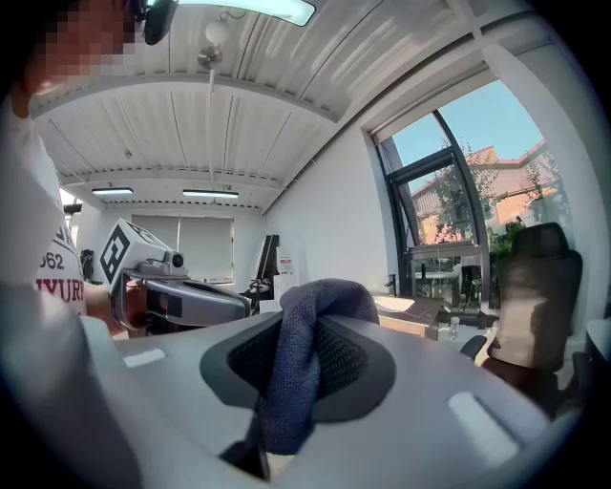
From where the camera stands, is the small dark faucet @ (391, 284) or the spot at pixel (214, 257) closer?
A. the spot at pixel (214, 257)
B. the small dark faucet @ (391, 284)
B. the small dark faucet @ (391, 284)

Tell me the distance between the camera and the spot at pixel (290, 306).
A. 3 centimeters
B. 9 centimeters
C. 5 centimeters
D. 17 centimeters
B. 9 centimeters

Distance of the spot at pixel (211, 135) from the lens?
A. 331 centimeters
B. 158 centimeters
B. 158 centimeters

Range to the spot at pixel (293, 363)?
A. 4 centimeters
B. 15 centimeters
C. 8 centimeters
C. 8 centimeters

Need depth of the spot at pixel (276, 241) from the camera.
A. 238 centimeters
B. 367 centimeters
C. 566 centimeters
B. 367 centimeters

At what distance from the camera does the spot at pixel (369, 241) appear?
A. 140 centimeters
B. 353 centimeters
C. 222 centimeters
A. 140 centimeters

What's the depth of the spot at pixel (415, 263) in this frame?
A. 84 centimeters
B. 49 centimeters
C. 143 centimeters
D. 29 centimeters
C. 143 centimeters

